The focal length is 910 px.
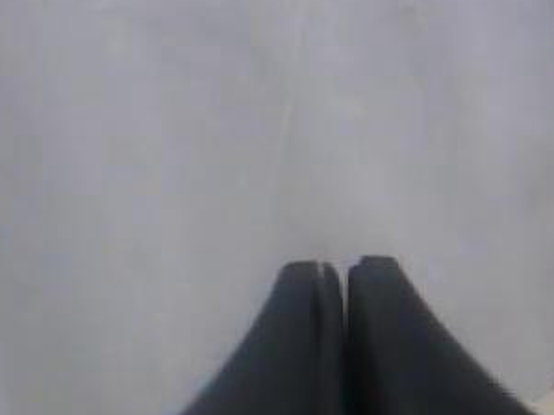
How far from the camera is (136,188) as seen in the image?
740mm

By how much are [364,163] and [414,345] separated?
78.4 centimetres

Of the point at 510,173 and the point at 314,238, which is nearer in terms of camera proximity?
the point at 314,238

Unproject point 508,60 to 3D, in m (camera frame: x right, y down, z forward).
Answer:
(0.257, -0.163, 0.990)

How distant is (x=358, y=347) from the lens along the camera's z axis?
0.318ft

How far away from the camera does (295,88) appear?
82.2 cm

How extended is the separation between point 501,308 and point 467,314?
0.176 feet

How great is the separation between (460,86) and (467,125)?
42 millimetres

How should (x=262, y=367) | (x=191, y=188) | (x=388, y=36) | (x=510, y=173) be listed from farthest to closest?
(x=510, y=173) > (x=388, y=36) > (x=191, y=188) > (x=262, y=367)

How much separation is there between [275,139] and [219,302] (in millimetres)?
150

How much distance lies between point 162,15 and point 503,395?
69.8 centimetres

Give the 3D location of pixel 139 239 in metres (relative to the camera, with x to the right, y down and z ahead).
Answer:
(-0.109, 0.025, 0.742)

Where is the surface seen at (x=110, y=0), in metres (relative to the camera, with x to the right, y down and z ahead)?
(-0.132, -0.164, 0.722)

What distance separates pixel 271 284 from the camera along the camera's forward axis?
81.4cm

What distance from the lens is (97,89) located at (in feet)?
2.357

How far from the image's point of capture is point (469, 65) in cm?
95.1

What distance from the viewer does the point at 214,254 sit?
781 millimetres

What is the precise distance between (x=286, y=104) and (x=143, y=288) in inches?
8.11

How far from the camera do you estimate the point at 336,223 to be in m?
0.853

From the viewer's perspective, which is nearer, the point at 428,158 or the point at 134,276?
the point at 134,276

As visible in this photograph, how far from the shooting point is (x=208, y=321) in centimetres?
78.0

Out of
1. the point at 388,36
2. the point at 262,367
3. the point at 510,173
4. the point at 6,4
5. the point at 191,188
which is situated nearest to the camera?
the point at 262,367

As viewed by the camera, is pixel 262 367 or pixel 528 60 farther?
pixel 528 60
